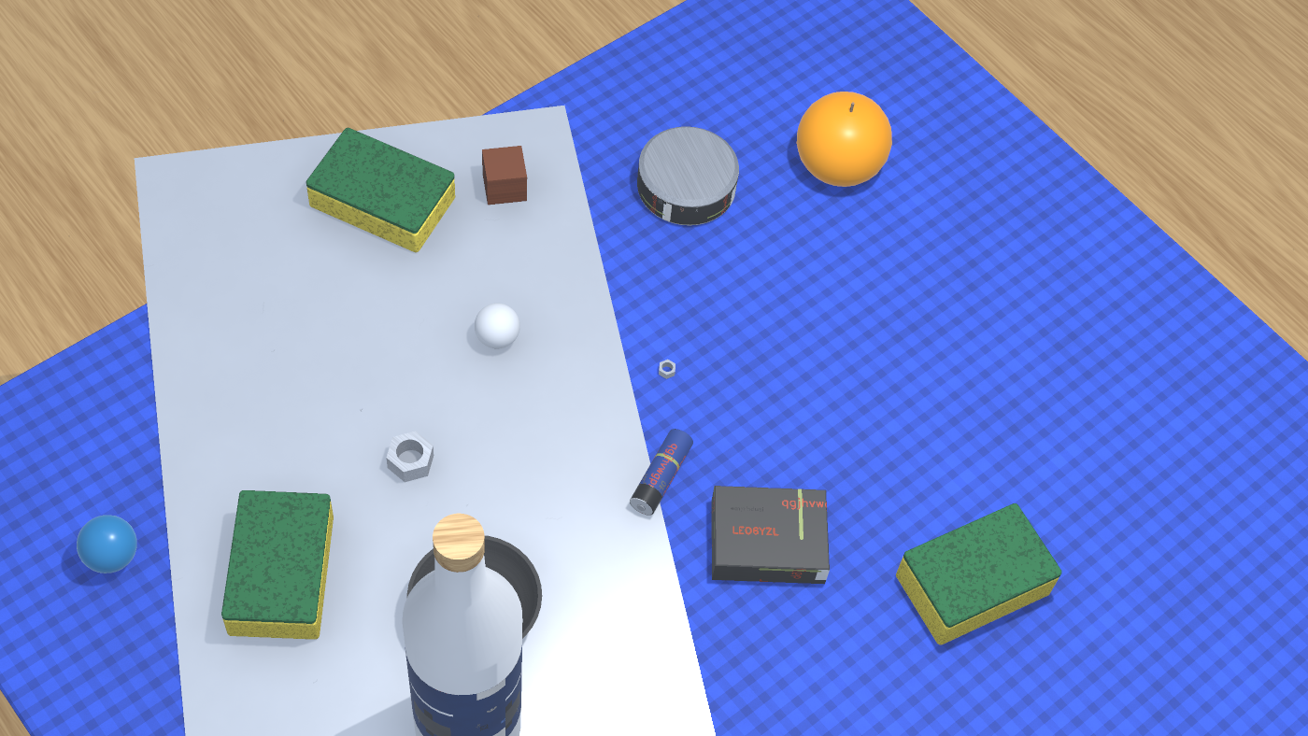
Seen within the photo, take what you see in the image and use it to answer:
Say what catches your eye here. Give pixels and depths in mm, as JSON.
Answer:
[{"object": "nut", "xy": [406, 445], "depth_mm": 1453}, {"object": "cube", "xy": [504, 175], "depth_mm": 1565}]

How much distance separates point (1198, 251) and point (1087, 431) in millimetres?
948

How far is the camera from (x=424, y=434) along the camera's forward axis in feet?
4.821

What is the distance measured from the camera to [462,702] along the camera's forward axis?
1212mm

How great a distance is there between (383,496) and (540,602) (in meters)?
0.160

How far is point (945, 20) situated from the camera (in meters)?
2.554

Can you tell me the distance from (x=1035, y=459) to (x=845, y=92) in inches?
13.82

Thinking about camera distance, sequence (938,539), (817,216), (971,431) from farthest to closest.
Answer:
(817,216) → (971,431) → (938,539)

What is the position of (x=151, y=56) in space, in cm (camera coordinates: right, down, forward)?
(-65.0, -40.3, 243.0)

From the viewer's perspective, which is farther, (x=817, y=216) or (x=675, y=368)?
(x=817, y=216)

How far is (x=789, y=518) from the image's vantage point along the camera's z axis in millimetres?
1424

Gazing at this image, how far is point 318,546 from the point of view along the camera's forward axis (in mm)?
1375

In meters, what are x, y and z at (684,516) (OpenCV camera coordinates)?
(0.023, 0.115, 1.448)

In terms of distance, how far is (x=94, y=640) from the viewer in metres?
1.364

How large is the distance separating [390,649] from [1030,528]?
487 mm

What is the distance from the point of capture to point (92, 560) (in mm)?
1363

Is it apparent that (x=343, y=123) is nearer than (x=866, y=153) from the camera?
No

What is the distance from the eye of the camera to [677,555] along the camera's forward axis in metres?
1.431
